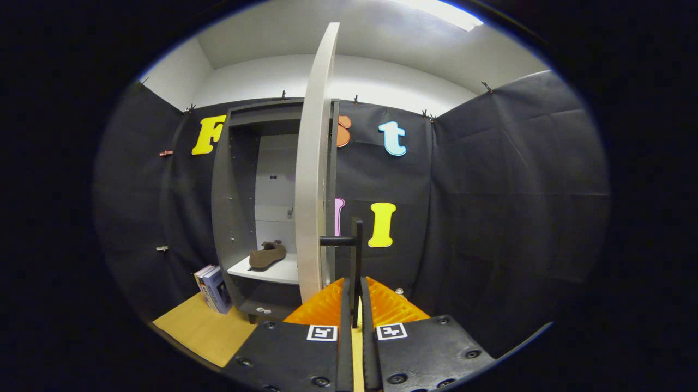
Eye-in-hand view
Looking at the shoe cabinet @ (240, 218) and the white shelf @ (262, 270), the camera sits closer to the white shelf.
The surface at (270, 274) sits 47.5 centimeters from the camera.
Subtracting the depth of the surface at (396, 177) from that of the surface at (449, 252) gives -15.8 centimeters.
